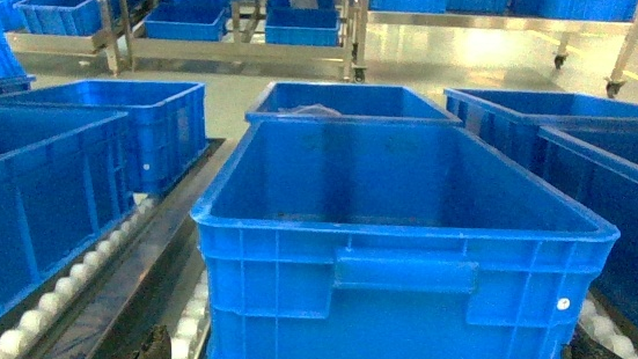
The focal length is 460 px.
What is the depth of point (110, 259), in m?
0.65
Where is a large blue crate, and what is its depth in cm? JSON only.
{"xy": [385, 256], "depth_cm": 32.7}
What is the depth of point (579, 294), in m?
0.35
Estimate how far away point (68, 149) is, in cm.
58.5
